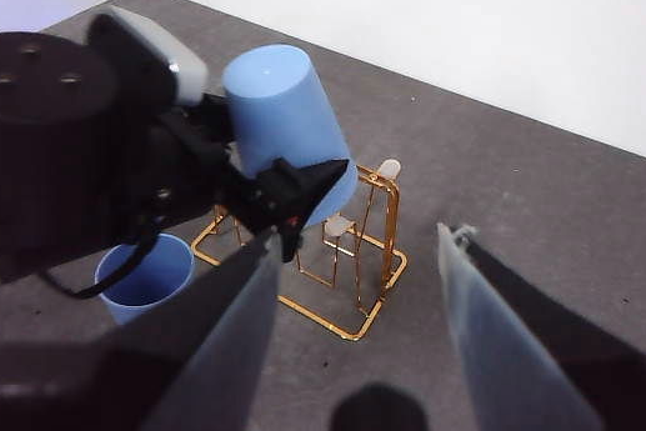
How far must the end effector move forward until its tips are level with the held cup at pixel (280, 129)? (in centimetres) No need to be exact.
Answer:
roughly 20 cm
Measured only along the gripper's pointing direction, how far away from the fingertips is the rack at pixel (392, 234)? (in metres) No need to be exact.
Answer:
roughly 0.37 m
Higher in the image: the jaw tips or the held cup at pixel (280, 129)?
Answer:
the held cup at pixel (280, 129)
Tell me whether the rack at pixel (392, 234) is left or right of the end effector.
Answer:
right
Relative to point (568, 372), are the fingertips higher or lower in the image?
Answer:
higher
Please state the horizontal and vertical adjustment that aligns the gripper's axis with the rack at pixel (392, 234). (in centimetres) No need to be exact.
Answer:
right by 2 cm / down by 22 cm
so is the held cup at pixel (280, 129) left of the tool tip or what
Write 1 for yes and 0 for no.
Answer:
1
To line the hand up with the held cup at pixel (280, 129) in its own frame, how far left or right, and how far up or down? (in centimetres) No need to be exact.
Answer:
left by 5 cm / down by 4 cm
